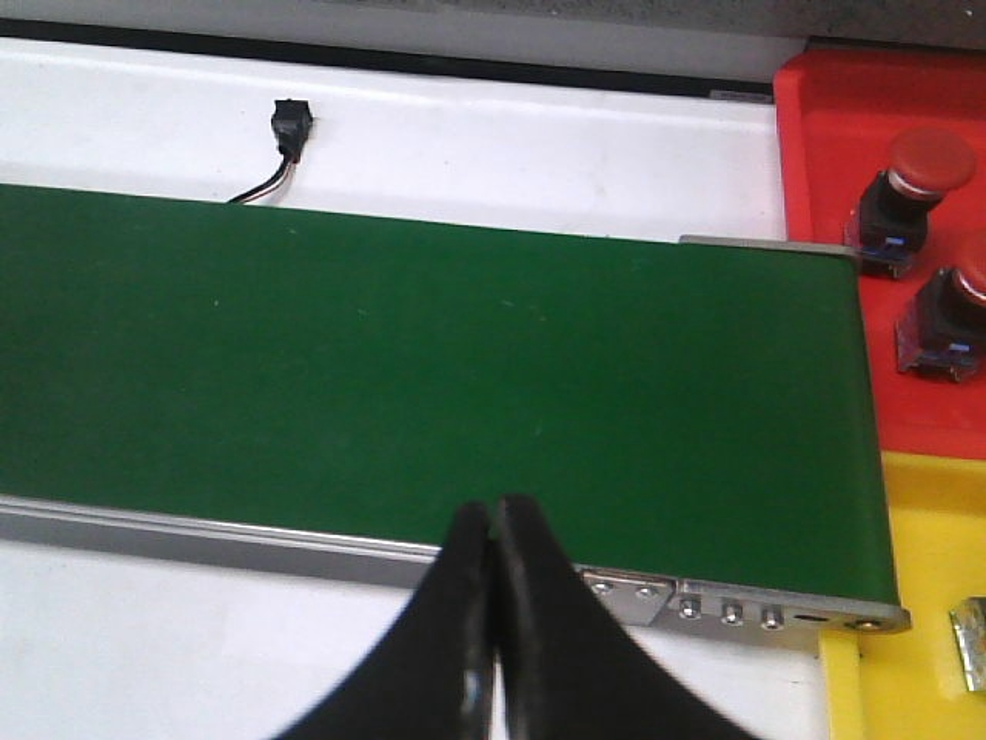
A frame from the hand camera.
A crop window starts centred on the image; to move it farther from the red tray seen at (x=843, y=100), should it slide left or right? Left
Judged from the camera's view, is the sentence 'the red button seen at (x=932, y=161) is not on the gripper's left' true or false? True
